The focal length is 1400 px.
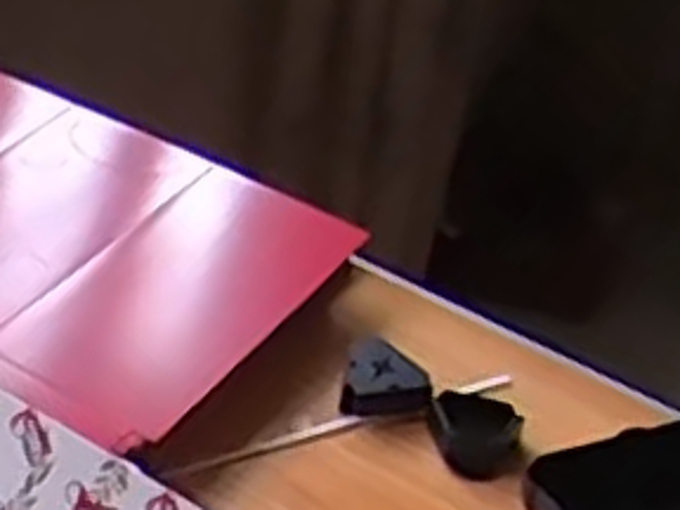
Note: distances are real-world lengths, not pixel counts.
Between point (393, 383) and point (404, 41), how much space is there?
1.221 metres

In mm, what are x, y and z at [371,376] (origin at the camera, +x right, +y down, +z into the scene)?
(13, 51, 592)

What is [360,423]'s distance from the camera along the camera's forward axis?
1.932ft

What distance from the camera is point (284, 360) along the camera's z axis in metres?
0.622

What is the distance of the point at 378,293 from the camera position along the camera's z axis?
67.2cm

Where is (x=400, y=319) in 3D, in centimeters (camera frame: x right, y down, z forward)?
(2.8, 3.0, 65.8)

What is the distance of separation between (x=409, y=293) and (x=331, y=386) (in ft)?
0.287

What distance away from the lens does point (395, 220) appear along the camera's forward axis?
6.691 feet

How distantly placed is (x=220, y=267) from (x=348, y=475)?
16.6 cm

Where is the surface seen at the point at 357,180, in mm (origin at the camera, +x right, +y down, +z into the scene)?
(24, -105, 1967)

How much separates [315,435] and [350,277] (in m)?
0.115

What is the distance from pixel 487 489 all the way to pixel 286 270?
0.170 metres

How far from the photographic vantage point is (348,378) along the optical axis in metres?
0.592

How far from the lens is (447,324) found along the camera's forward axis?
0.658 meters

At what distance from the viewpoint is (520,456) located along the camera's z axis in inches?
23.02

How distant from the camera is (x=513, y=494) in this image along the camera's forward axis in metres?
0.566

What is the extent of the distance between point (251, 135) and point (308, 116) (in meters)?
0.084

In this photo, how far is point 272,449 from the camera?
22.68 inches
